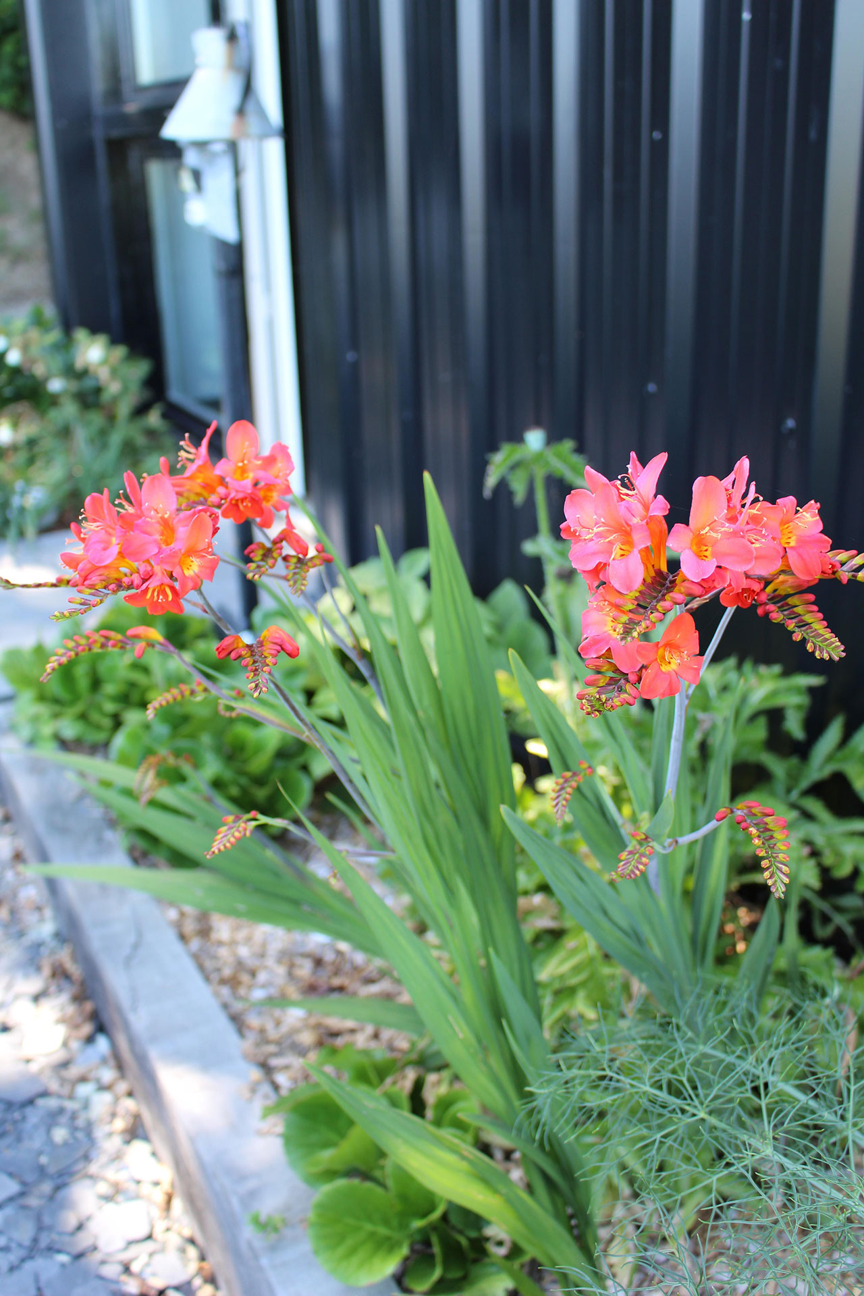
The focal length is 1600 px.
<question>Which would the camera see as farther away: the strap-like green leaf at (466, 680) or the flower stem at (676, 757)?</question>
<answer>strap-like green leaf</answer>
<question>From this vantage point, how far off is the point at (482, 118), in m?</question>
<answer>1.99</answer>
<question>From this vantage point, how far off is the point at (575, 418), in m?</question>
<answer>1.96</answer>
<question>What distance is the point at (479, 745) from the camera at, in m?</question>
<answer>1.39</answer>
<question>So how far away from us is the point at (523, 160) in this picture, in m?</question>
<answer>1.96</answer>
